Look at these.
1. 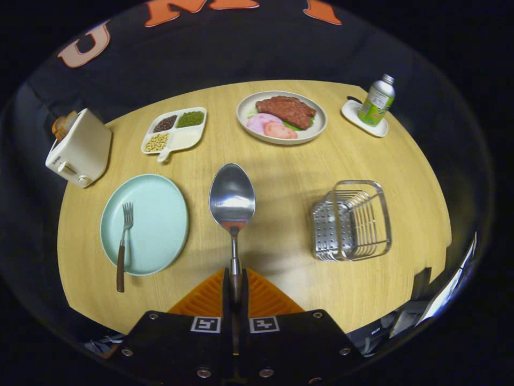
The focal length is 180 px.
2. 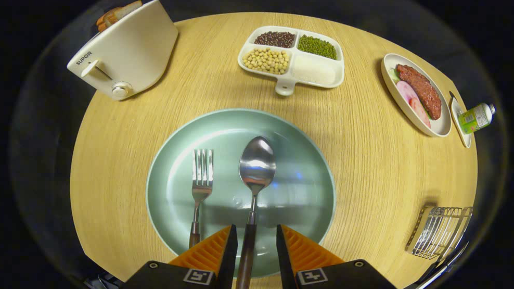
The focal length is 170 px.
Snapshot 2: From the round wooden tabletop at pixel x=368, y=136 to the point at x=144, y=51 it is 0.352 m.
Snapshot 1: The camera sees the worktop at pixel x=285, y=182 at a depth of 0.309 m.
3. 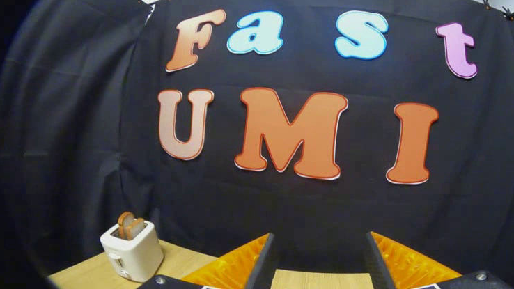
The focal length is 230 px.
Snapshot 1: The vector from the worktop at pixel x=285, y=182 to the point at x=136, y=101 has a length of 0.735 m.
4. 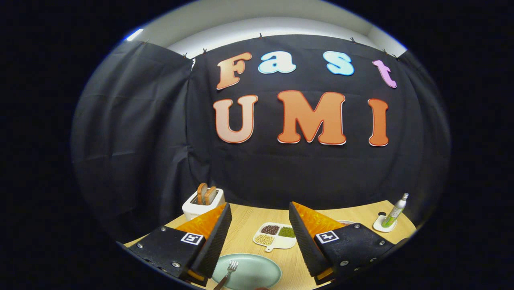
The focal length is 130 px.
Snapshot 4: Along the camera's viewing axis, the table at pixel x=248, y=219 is 0.545 m out.
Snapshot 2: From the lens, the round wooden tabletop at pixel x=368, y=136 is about 0.200 m away.
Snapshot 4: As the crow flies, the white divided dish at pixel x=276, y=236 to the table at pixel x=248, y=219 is 0.184 m.
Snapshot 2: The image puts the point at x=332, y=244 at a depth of 0.164 m.
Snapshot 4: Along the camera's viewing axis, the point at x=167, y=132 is 0.702 m out.
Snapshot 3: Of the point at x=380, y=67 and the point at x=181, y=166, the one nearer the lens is the point at x=380, y=67.
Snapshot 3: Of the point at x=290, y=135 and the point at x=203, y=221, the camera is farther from the point at x=203, y=221.
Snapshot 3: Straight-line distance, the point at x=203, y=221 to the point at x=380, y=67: 0.941 m.
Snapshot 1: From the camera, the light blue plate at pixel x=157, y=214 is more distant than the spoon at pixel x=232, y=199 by 0.133 m.
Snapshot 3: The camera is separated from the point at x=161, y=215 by 0.988 m.
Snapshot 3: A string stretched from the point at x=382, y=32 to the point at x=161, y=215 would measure 1.262 m.
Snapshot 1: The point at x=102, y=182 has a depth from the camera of 0.332 m.
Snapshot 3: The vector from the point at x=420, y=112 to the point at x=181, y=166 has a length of 0.911 m.
